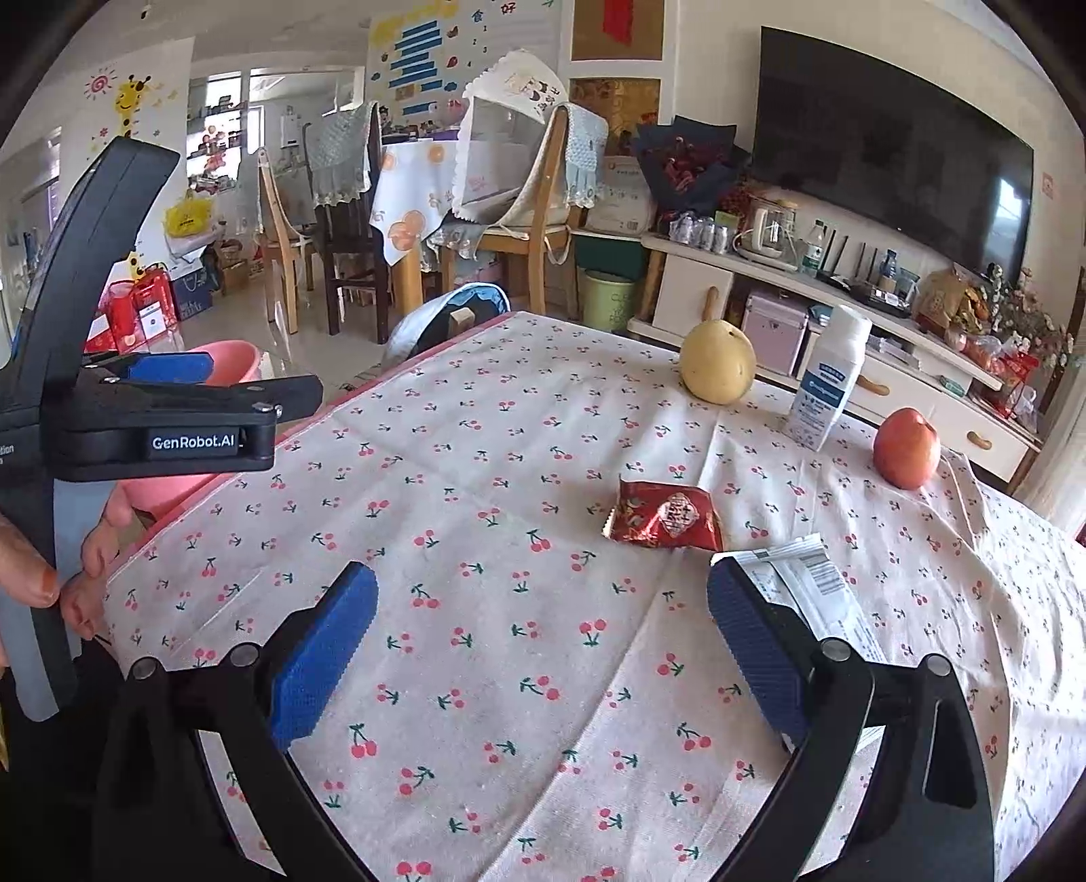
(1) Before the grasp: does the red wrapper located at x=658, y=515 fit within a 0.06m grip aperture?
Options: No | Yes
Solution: Yes
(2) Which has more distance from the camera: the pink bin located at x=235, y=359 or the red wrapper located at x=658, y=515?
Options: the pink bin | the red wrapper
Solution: the pink bin
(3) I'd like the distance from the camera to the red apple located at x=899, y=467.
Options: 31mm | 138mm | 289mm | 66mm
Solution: 289mm
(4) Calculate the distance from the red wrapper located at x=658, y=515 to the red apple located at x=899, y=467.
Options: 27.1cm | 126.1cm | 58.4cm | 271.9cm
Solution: 27.1cm
